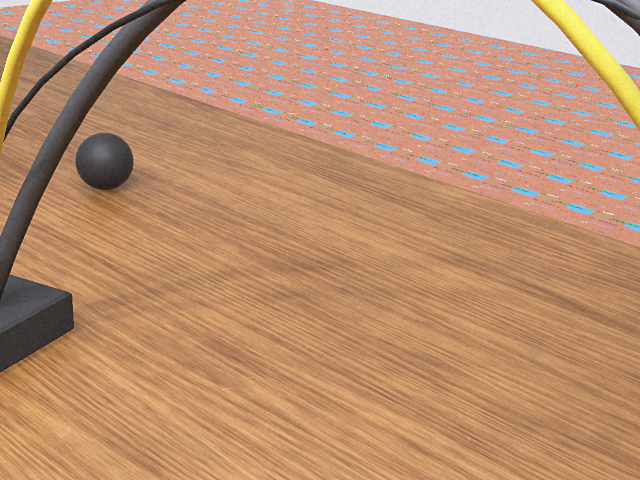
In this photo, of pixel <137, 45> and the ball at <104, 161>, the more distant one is the ball at <104, 161>.
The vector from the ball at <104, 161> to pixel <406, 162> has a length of 103 in.
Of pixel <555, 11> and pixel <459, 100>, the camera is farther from pixel <459, 100>.
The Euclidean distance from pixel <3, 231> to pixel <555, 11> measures 15 in.
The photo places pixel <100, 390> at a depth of 23 in.
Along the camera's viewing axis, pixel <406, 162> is 135 in out.
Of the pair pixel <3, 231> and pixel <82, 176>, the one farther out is pixel <82, 176>.
